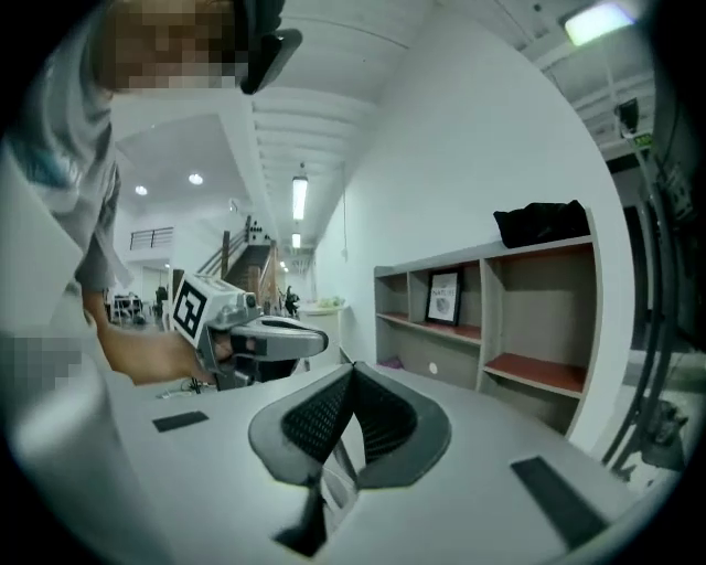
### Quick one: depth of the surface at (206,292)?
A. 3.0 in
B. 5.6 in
B

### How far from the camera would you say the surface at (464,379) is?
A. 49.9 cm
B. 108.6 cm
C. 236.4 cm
A

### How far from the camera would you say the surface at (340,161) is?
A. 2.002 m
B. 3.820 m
A

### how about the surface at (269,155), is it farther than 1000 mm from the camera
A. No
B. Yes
B

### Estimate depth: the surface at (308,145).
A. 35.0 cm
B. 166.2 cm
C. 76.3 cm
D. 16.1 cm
B

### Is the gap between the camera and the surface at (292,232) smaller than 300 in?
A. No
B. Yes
B

